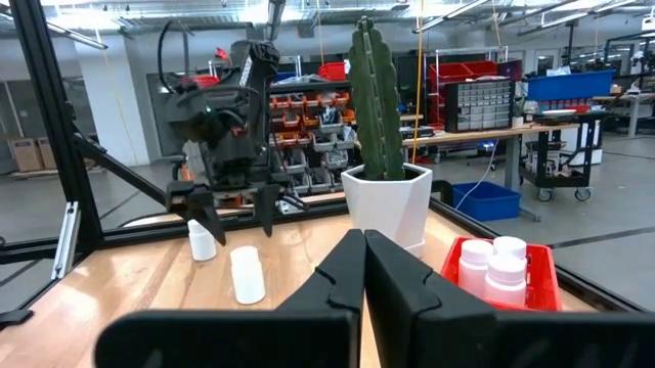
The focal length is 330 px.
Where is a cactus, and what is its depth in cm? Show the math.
Location: (372, 73)
Endpoints: (353, 100), (397, 96)
Span in the image = √((397 - 353)² + (100 - 96)²) = 44 px
Real span ≈ 6.6 cm
Depth = focal length × real span / span in the image = 330 × 6.6 / 44 = 49.5 cm
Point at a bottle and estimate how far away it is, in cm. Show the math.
Location: (506, 284)
Endpoints: (503, 303), (508, 255)
Span in the image = √((508 - 503)² + (303 - 255)²) = 48 px
Real span ≈ 5.1 cm
Depth = focal length × real span / span in the image = 330 × 5.1 / 48 = 35.1 cm
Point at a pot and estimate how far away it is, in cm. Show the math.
Location: (387, 203)
Endpoints: (347, 202), (427, 212)
Span in the image = √((427 - 347)² + (212 - 202)²) = 81 px
Real span ≈ 12.4 cm
Depth = focal length × real span / span in the image = 330 × 12.4 / 81 = 50.5 cm
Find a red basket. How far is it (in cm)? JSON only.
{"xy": [333, 71], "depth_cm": 252.6}
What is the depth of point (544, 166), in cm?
300.1
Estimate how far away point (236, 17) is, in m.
4.78
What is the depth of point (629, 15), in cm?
471.1
